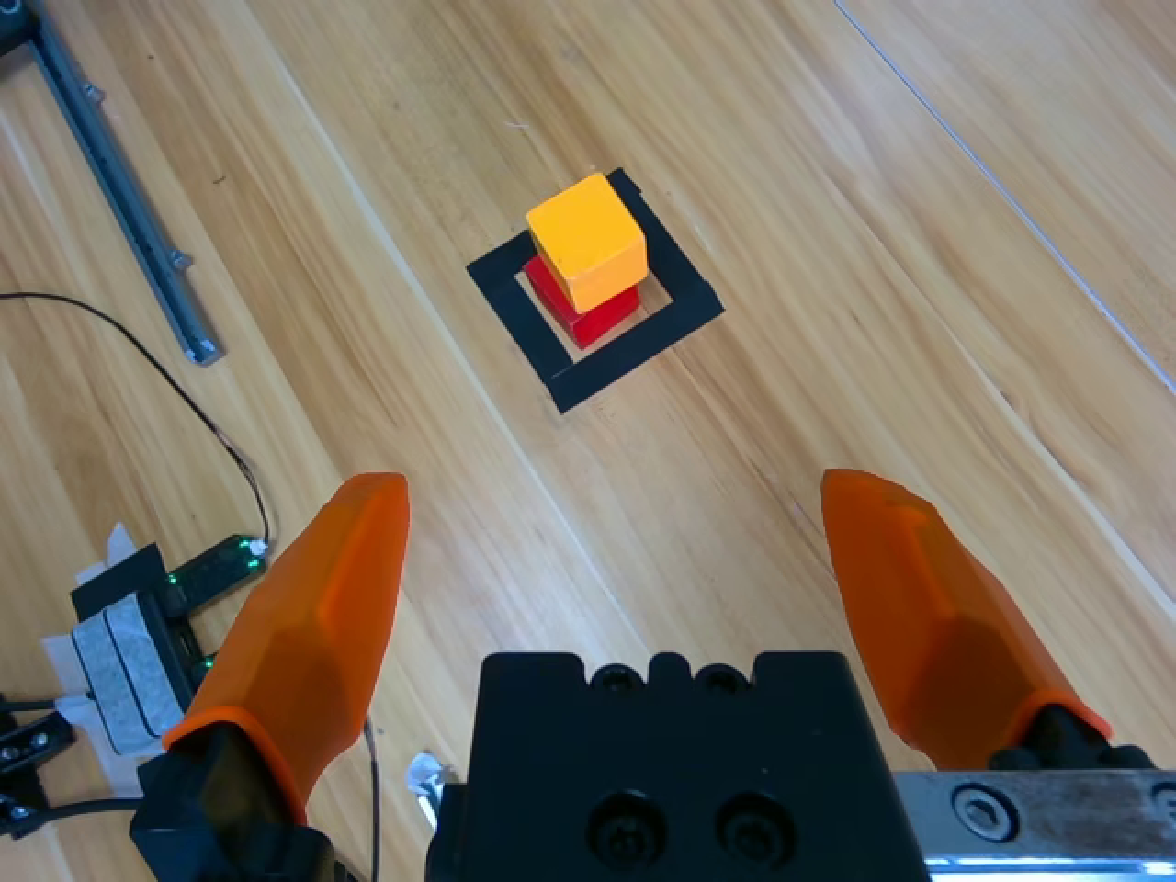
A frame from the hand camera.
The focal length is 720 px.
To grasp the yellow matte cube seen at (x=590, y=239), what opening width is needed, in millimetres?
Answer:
40 mm
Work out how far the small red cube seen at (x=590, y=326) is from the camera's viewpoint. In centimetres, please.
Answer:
36.8 cm
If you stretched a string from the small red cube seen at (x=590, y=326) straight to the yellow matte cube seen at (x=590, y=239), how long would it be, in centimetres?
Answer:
6.6 cm
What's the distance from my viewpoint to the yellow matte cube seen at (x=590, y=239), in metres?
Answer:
0.307 m
